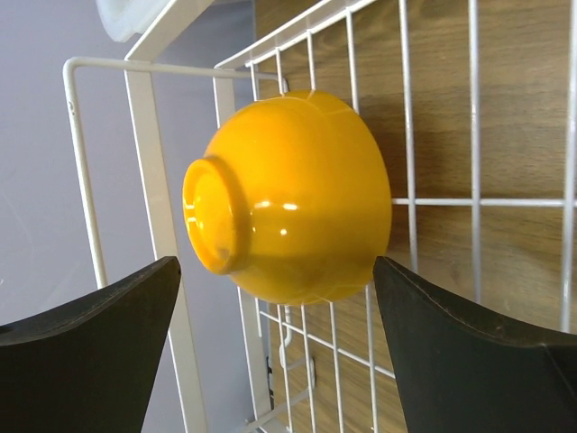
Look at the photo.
the yellow-orange bowl at <287, 193> real width (centimeters): 9.4
depth at the yellow-orange bowl at <287, 193> (centimeters): 13.7
